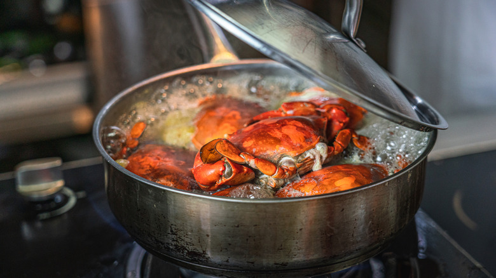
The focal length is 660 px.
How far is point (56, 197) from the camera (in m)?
0.73
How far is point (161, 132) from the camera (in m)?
0.70
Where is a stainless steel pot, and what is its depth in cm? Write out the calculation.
Position in the image: (248, 219)
Endpoints: (98, 148), (391, 237)
Span in the image = √((391 - 98)² + (237 - 148)²) = 306 px
Actual span ≈ 23.3 cm
Depth = focal length · actual span / span in the image = 660 · 23.3 / 306 = 50.3 cm
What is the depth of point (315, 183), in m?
0.56
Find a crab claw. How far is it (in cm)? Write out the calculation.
Position in the image: (220, 173)
Endpoints: (191, 171), (254, 174)
Span in the image = √((254 - 191)² + (174 - 171)²) = 63 px
Actual span ≈ 5.3 cm
Depth = focal length · actual span / span in the image = 660 · 5.3 / 63 = 55.5 cm
